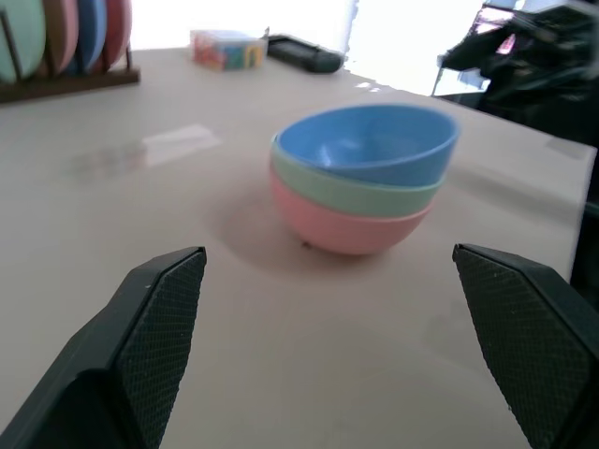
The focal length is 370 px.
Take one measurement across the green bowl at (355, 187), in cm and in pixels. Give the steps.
Real size: about 11.1 cm
Endpoints: (274, 168), (428, 204)
Size in pixels = sqrt((428 - 274)^2 + (204 - 168)^2) = 158 px
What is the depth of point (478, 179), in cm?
44.9
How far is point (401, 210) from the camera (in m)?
0.25
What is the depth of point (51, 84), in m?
0.47
